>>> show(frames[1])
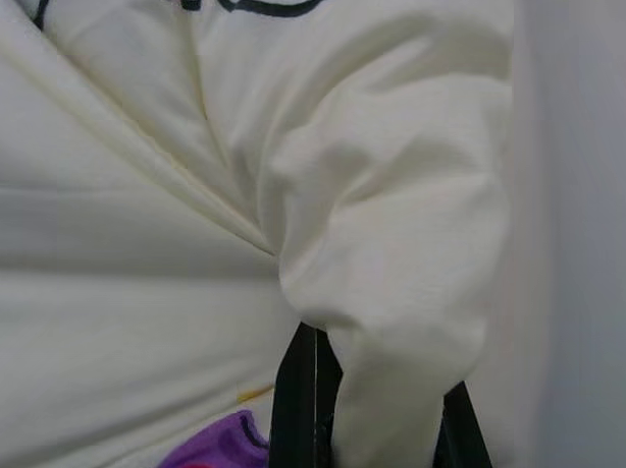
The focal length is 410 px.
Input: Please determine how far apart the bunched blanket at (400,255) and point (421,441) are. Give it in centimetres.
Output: Around 3.0 cm
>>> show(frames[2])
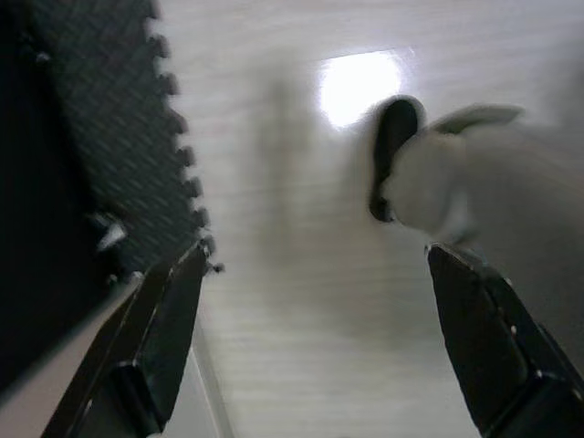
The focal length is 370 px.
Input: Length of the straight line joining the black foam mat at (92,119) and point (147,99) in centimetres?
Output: Around 8.7 cm
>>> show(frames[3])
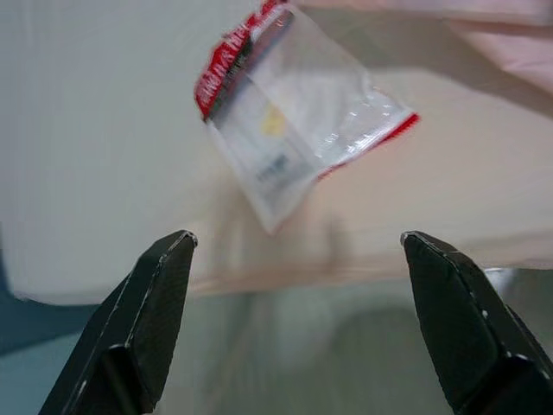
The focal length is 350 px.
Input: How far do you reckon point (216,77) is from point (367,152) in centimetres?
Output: Around 15.7 cm
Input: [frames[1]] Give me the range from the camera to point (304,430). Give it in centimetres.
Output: Around 6.4 cm
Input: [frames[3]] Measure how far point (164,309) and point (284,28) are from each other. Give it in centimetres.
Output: Around 26.5 cm
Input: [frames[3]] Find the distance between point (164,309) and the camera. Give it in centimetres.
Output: Around 8.3 cm
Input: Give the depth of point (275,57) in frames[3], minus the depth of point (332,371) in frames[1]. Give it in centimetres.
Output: 22.0 cm
